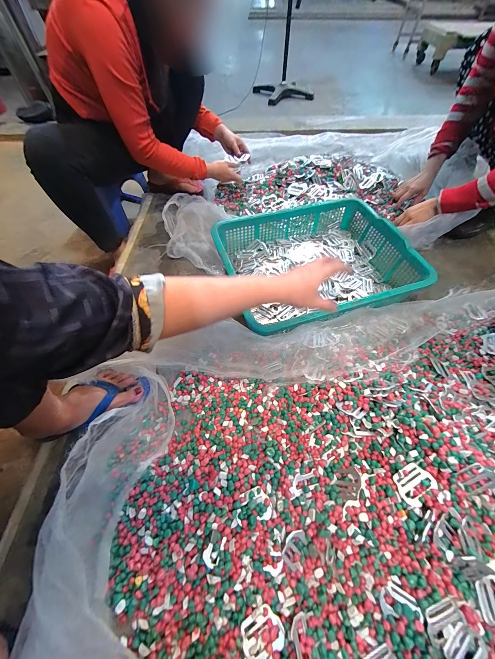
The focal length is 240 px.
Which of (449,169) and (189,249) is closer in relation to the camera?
(189,249)

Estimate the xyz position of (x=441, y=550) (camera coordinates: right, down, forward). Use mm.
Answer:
(282, 322, 356)

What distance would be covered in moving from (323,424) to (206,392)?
25.0 centimetres

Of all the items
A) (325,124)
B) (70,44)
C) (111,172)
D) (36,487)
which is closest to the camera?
(36,487)

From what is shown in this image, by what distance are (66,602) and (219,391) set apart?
356mm

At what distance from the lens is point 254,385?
53.8 cm

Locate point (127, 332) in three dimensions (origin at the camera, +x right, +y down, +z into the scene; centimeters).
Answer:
(-13.5, 0.3, 27.4)

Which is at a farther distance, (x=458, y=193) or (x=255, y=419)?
(x=458, y=193)

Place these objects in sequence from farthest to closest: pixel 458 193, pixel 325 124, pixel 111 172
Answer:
1. pixel 325 124
2. pixel 111 172
3. pixel 458 193

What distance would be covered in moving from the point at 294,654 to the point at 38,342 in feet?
1.689

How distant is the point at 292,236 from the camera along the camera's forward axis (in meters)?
0.785

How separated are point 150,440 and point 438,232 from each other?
3.391 ft

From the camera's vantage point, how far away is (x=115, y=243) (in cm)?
79.1

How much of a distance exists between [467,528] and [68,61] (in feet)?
4.072

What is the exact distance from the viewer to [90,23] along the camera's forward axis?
1.675ft

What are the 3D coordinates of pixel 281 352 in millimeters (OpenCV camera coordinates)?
(81, 54, 577)

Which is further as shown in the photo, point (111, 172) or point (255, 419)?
point (111, 172)

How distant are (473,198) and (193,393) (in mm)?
931

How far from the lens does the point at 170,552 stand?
38.5 centimetres

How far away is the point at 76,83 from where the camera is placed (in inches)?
25.45

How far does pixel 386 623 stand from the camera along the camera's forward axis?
0.343m

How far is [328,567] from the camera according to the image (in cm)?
37.6

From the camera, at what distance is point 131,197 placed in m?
1.168
